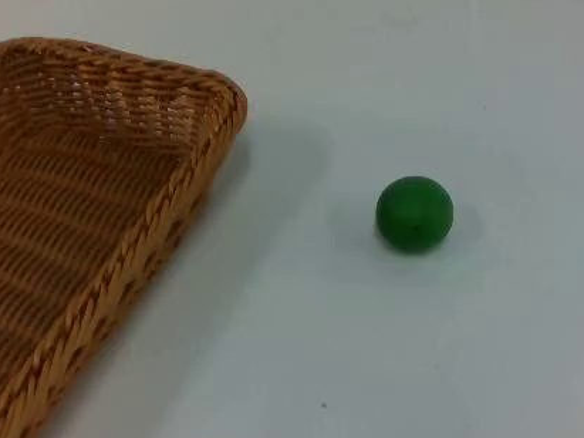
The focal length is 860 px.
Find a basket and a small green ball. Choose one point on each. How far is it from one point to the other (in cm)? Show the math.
Basket: pixel (168, 192), depth ≈ 46.0 cm
Small green ball: pixel (414, 214), depth ≈ 47.7 cm
Offset across the image ≈ 13.4 cm
Depth offset = 47.7 - 46.0 = 1.7 cm
Distance = √(offset across the image² + depth offset²) = √(13.4² + 1.7²) = 13.5 cm
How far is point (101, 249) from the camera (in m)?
0.502
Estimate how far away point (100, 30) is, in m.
0.662
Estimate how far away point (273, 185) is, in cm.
54.1
